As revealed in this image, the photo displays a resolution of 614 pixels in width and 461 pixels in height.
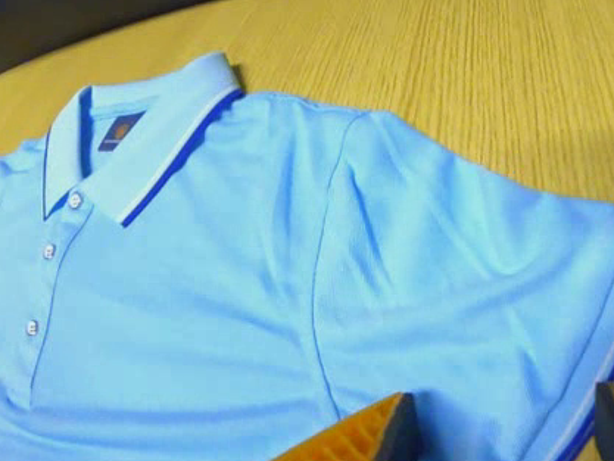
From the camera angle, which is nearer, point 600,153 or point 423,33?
point 600,153

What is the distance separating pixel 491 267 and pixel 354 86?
132 mm

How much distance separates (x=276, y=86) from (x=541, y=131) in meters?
0.147

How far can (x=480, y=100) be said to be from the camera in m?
0.198

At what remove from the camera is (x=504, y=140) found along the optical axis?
181 mm

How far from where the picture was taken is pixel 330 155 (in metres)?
0.210

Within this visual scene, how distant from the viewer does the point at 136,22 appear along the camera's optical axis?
0.389 m

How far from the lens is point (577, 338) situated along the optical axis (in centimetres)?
12.7

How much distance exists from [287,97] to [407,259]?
0.125 meters

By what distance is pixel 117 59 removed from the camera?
0.358m

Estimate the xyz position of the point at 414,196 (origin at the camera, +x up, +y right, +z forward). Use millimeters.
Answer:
(15, 42, 182)

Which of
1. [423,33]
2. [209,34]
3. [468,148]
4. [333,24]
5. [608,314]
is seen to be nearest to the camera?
[608,314]

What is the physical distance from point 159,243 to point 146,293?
2.8 centimetres

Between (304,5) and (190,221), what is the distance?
0.190 meters

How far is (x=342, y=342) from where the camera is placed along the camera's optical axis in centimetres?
16.3

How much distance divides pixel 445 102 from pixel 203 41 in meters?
0.201

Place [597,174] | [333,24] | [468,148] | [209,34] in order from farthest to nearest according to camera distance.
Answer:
1. [209,34]
2. [333,24]
3. [468,148]
4. [597,174]

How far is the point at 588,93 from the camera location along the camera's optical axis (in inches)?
7.04

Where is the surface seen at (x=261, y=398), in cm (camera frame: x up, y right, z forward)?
(-6.8, -2.1, 16.5)

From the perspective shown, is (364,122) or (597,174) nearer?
(597,174)

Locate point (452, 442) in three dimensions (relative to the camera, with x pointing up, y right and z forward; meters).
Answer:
(-0.077, 0.039, 0.131)

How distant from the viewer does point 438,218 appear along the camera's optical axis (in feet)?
0.565
